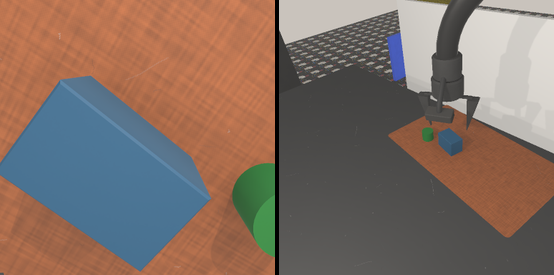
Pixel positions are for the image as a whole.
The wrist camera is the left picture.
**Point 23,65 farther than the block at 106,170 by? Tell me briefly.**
3.8 cm more distance.

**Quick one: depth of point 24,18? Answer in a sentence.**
Point 24,18 sits about 12.2 cm away.

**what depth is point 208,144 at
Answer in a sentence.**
The camera is 13.3 cm from point 208,144.

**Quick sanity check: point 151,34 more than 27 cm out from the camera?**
no

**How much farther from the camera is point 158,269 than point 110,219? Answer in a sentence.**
My estimate is 5.9 cm.

